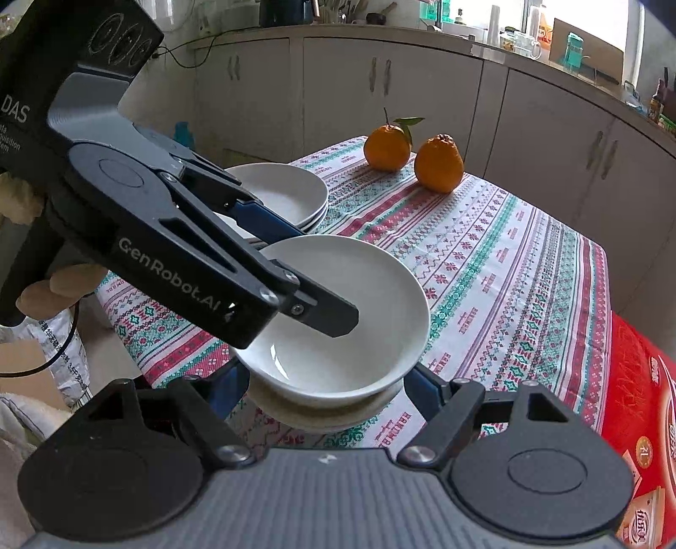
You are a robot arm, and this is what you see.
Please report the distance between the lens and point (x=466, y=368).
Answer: 254 mm
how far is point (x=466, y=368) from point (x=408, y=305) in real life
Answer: 137 mm
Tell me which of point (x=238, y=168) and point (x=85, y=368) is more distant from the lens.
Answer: point (x=85, y=368)
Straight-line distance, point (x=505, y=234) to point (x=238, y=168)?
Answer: 398 mm
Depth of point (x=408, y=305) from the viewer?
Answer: 161 mm
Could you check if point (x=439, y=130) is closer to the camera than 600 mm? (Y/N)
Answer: N
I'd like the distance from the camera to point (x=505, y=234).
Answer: 406 mm
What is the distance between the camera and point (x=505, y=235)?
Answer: 404 mm
